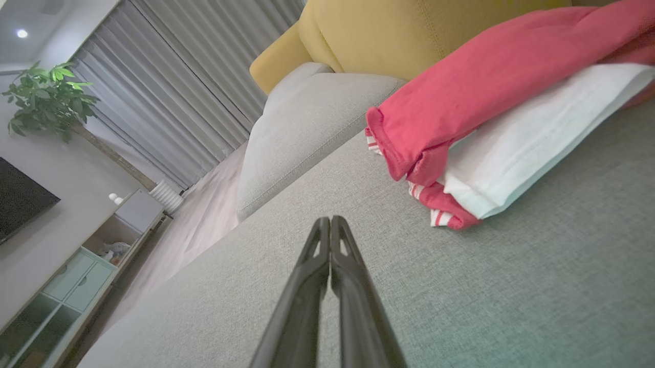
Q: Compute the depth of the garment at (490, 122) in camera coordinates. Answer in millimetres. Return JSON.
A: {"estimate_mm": 177}
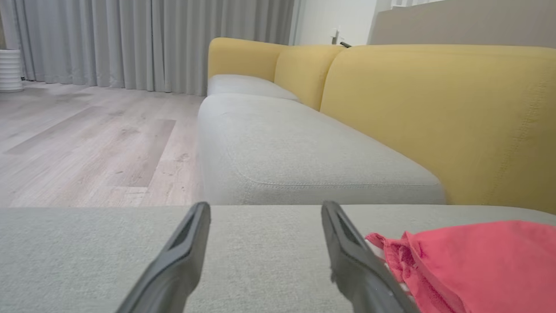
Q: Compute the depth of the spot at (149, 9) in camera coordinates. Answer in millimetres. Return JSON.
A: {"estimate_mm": 3088}
